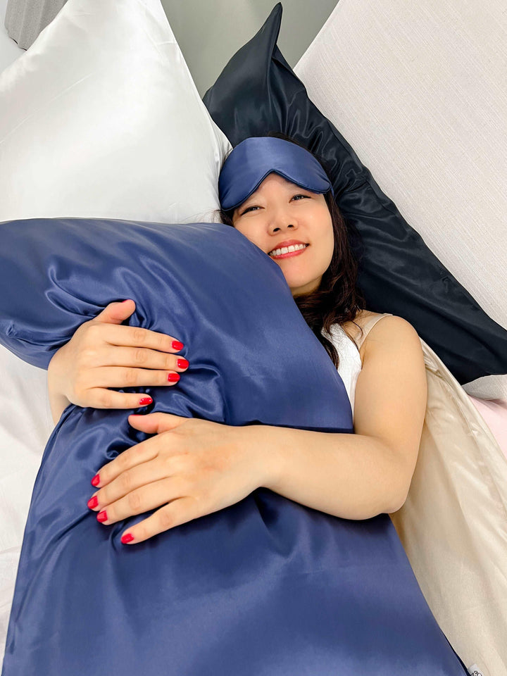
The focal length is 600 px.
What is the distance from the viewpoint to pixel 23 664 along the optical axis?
589 millimetres

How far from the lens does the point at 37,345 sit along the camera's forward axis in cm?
81

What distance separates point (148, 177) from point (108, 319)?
0.39 meters

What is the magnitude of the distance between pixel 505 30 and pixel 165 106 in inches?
25.0

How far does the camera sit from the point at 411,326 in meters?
1.10

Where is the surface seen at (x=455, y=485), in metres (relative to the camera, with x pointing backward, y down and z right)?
(-0.91, 0.22, 0.31)

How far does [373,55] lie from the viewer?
1.24m

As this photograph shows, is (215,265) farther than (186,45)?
No

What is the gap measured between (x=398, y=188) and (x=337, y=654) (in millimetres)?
903

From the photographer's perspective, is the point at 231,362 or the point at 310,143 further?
the point at 310,143

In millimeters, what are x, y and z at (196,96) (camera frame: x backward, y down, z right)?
(-1148, -464, -109)

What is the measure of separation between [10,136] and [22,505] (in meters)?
0.61

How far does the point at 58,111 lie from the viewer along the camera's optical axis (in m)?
1.02

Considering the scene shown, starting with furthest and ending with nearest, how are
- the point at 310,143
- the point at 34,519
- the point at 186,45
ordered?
the point at 186,45, the point at 310,143, the point at 34,519

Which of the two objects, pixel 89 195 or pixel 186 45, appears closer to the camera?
pixel 89 195

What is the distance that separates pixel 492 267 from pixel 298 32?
111 cm

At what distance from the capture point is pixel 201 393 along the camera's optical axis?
74 centimetres

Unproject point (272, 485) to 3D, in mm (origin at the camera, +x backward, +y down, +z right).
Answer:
(-704, 174, 22)

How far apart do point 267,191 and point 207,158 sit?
129mm

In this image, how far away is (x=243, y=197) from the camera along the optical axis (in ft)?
3.63

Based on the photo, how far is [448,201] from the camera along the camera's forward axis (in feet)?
3.76

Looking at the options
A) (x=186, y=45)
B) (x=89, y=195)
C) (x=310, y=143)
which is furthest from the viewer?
(x=186, y=45)

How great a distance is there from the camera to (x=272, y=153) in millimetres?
1101
